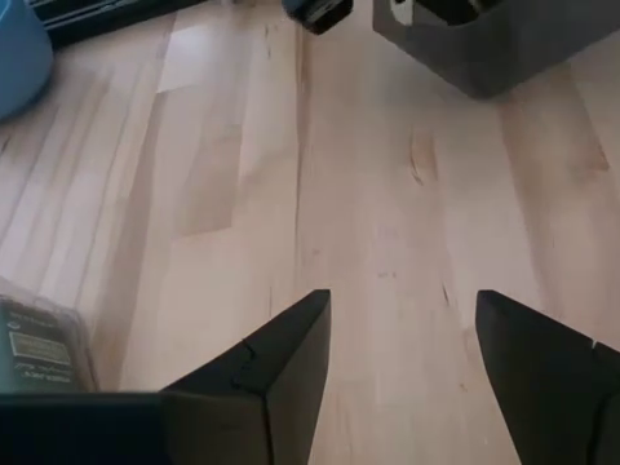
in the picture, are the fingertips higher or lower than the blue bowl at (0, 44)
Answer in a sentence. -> In the picture, the fingertips appear lower than the blue bowl at (0, 44).
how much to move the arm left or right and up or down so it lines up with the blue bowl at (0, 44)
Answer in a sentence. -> The horizontal and vertical correction to target the blue bowl at (0, 44) is 32.1cm to the left and 8.8cm up.
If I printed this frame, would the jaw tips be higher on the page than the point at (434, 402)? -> Yes.
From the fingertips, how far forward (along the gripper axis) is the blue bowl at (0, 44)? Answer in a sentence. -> Projected onto the approach axis, the distance from the fingertips to the blue bowl at (0, 44) comes to 28.5cm.
